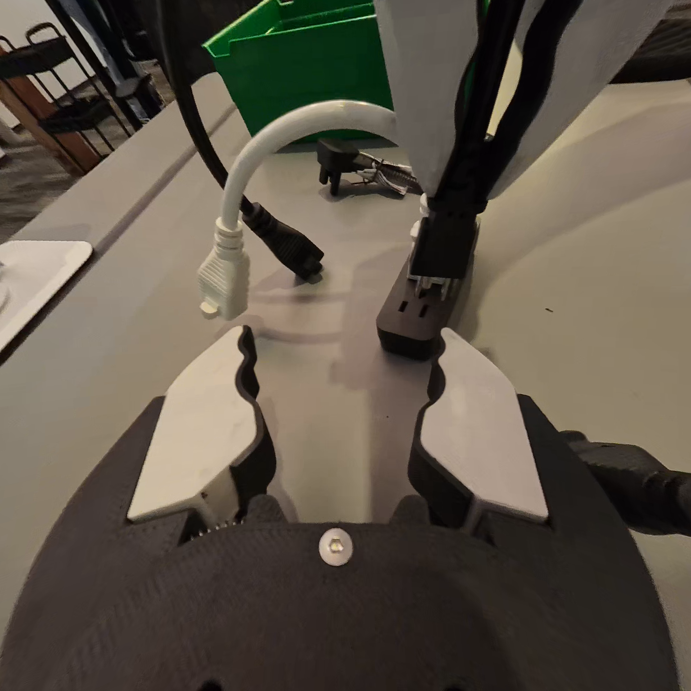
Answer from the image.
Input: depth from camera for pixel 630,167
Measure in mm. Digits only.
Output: 249
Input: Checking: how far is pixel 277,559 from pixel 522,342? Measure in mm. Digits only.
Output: 184
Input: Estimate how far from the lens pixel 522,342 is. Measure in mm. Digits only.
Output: 181
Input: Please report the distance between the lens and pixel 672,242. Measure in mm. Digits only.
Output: 202
